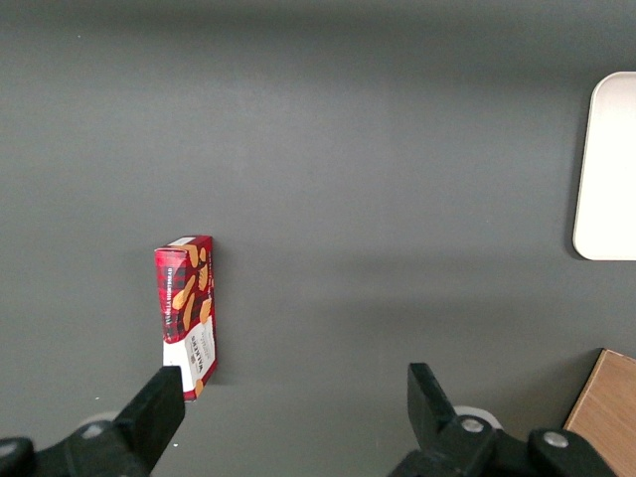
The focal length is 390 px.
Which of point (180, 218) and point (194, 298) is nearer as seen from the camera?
point (194, 298)

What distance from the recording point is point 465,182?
53.4cm

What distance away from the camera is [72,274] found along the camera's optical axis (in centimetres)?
54.6

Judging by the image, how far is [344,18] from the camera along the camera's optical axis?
0.499 meters

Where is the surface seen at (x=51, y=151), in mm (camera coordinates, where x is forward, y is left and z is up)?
(521, 367, 125)

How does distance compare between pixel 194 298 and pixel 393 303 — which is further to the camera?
pixel 393 303

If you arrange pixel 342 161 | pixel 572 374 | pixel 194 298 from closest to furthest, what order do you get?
1. pixel 194 298
2. pixel 342 161
3. pixel 572 374

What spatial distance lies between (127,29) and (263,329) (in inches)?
17.49

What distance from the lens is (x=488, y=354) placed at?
576mm

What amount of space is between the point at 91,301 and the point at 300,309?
301 millimetres

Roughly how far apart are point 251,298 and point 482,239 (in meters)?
0.341

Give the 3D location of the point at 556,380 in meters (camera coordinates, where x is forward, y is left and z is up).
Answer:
(0.583, -0.360, -0.208)

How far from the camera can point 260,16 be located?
49.8 centimetres

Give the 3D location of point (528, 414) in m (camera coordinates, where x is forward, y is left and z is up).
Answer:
(0.599, -0.324, -0.268)

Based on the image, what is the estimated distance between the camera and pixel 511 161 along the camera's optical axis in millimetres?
531

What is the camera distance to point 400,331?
56.9 cm

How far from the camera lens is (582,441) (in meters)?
0.093

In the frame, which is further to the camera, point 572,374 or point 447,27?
point 572,374

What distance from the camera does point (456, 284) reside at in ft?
1.832

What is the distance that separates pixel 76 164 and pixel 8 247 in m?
0.151

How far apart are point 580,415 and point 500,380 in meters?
0.118

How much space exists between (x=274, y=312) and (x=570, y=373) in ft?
1.501

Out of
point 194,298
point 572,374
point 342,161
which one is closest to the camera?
point 194,298
